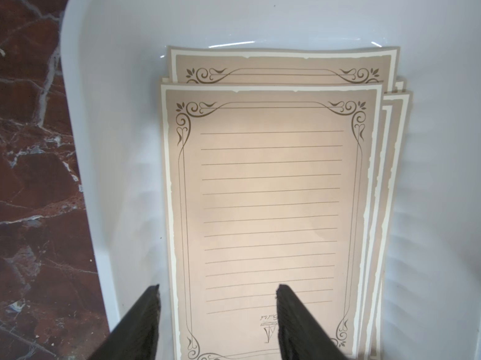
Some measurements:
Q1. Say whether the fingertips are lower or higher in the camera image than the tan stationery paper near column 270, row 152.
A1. lower

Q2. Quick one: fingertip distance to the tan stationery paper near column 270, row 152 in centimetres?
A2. 12.0 centimetres

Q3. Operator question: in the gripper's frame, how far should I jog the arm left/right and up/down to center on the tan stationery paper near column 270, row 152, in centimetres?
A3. 4.5 centimetres right / 2.6 centimetres up

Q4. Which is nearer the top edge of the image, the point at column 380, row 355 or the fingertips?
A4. the fingertips

